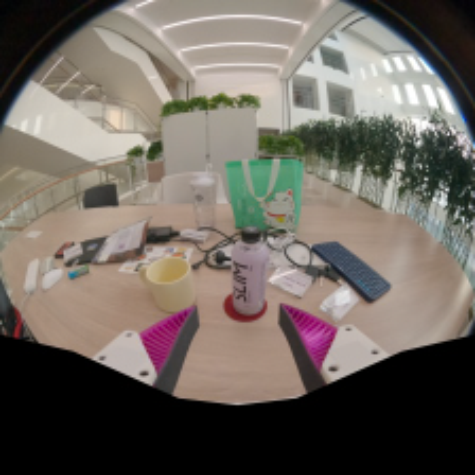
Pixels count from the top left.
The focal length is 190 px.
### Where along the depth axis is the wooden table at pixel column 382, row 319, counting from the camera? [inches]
11.1 inches

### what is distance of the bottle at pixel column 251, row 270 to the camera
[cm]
29.9 centimeters

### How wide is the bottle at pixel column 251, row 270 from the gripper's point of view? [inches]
2.1 inches

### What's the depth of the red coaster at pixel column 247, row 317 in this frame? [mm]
341 millimeters

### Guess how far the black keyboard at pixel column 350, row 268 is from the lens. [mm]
450 millimeters

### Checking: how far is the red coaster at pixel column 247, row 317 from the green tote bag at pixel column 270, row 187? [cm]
42.1 centimeters

